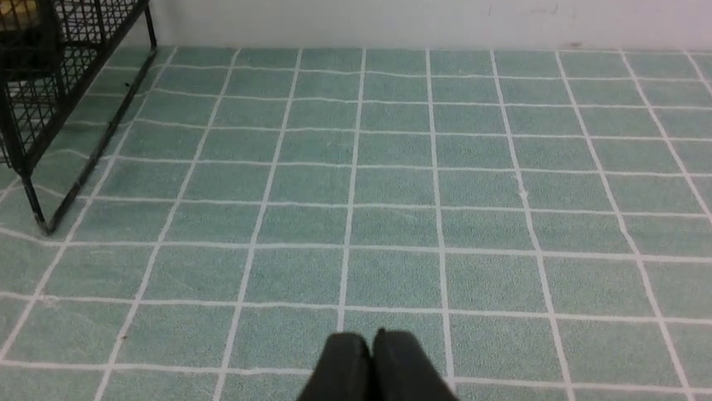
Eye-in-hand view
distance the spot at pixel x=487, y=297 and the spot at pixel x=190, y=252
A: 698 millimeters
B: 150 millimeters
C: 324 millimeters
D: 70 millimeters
B

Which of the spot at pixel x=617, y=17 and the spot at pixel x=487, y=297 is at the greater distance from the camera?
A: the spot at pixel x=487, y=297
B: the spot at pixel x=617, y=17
B

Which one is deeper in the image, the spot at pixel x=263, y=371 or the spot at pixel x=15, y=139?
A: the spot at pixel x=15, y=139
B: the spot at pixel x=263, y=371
A

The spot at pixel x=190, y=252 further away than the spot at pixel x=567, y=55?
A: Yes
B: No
B

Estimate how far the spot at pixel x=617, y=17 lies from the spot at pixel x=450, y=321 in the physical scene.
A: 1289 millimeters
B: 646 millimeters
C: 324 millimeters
C

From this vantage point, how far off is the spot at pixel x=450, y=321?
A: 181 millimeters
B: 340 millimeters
B

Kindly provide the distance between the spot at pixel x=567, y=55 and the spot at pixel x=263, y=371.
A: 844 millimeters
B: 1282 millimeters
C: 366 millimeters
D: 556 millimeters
C

